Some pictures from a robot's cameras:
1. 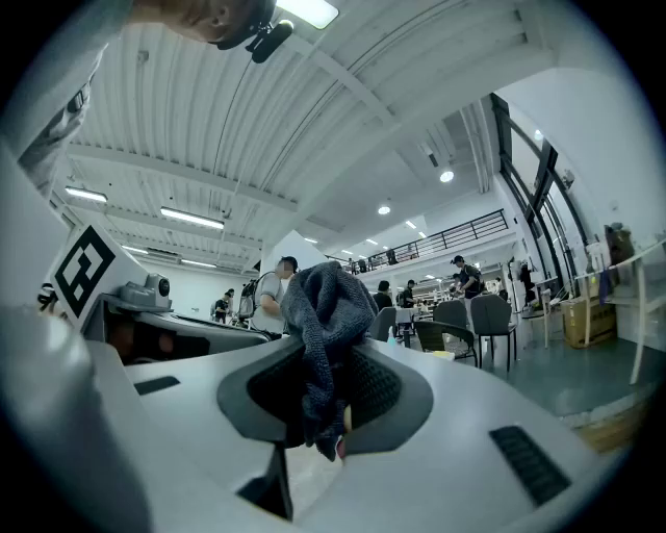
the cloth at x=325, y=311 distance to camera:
9 cm.
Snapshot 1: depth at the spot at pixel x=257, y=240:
398 cm.
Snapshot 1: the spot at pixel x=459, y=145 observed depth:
328 cm.
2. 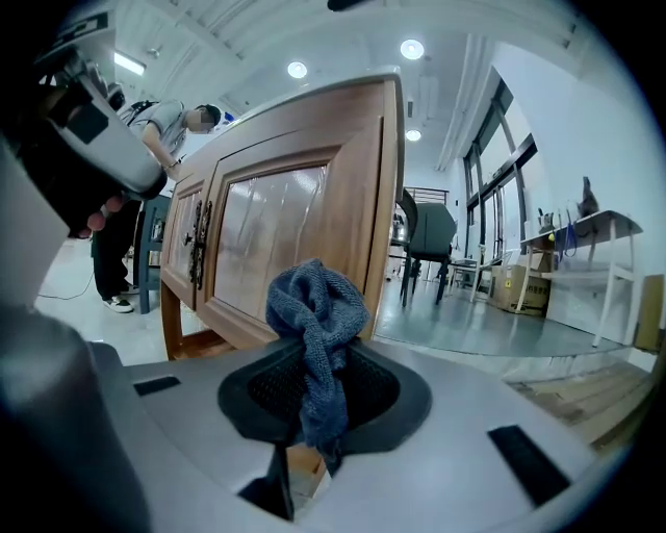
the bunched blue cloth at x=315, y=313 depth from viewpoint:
9 cm.
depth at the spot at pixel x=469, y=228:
381 cm.
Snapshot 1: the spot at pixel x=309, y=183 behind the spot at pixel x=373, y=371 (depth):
216 cm.
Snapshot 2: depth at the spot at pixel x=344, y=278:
10 cm.
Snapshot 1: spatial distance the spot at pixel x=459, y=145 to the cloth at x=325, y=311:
614 cm.
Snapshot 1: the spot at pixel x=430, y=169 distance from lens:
418 cm.
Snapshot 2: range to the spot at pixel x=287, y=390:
7 cm.
